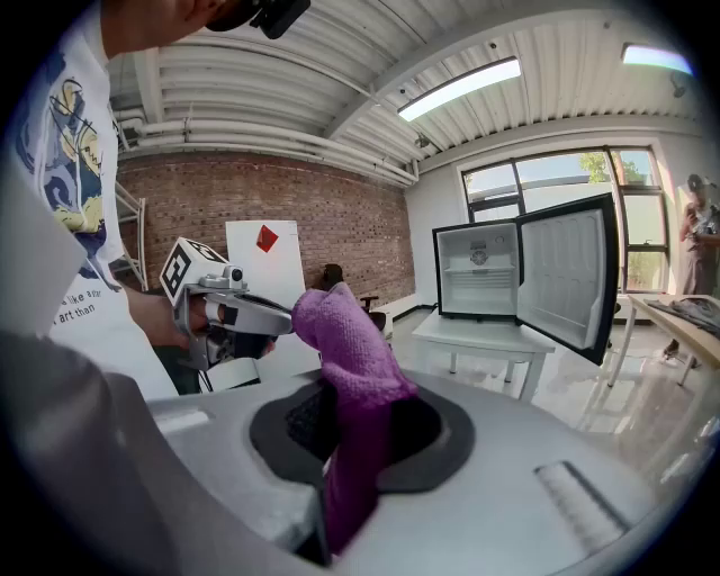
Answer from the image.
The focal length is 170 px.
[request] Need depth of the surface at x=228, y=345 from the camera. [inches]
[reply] 7.0 inches
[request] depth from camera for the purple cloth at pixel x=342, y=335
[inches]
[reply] 3.6 inches
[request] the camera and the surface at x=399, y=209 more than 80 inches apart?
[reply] Yes
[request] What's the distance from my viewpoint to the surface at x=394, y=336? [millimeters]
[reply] 2409 millimeters
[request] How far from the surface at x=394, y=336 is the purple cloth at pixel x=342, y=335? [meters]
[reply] 2.470 meters
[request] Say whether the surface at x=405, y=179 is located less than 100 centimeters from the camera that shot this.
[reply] No
